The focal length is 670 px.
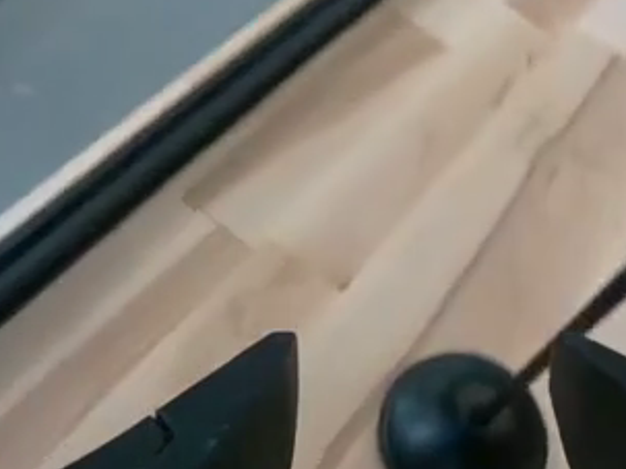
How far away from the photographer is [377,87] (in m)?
0.358

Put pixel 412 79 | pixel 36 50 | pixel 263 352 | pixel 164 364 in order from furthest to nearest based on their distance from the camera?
pixel 36 50, pixel 412 79, pixel 164 364, pixel 263 352

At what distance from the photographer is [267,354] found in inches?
3.75

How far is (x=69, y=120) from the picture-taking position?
1.400 m

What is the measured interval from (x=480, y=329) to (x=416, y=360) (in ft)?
0.110

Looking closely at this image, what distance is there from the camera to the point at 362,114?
0.348 m

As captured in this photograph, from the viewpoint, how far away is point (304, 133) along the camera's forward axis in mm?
340

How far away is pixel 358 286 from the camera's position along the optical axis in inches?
11.78

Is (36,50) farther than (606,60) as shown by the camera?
Yes

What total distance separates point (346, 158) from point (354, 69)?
60 mm

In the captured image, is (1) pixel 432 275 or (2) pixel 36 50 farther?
(2) pixel 36 50

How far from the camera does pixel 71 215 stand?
11.62 inches

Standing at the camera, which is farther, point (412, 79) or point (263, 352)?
point (412, 79)

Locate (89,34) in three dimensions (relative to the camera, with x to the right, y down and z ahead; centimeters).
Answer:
(-48.8, -44.1, 151.8)

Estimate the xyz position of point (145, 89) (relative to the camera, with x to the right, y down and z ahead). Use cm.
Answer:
(-35.0, -30.5, 144.6)

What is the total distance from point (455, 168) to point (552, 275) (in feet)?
0.237

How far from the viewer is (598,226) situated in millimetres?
323

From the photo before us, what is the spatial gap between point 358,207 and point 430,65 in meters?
0.105

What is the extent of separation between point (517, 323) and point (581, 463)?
0.210 meters

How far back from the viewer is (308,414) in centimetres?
26.9

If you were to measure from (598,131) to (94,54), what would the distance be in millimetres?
1337

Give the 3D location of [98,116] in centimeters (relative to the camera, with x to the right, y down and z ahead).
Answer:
(-43.5, -24.0, 140.6)

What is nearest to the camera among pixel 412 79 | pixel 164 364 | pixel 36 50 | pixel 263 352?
pixel 263 352
